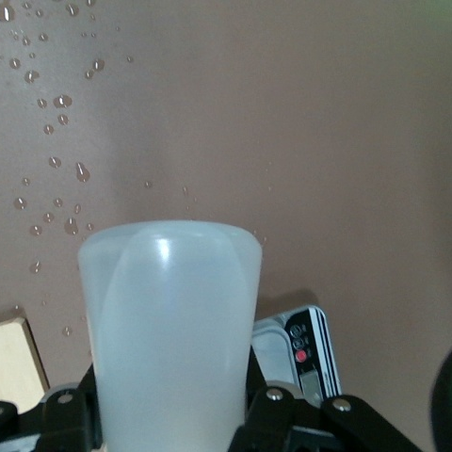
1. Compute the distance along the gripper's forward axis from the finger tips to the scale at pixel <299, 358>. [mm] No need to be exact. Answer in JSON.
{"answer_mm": 219}
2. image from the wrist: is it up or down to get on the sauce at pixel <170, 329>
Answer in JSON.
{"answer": "up"}
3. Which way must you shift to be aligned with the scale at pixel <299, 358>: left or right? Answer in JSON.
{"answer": "right"}
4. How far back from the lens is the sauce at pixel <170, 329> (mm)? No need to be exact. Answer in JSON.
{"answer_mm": 113}
